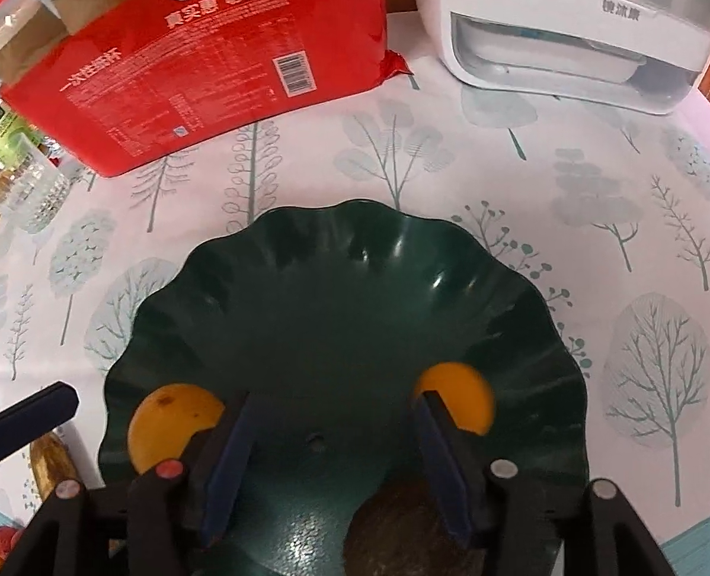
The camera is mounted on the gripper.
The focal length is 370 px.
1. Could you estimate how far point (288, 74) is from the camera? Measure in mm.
222 millimeters
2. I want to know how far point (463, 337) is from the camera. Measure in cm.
16.2 centimeters
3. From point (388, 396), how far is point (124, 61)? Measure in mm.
255 millimeters
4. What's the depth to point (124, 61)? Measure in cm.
16.3 centimeters
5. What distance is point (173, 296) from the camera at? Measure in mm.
181 millimeters
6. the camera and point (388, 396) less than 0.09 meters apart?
Nope
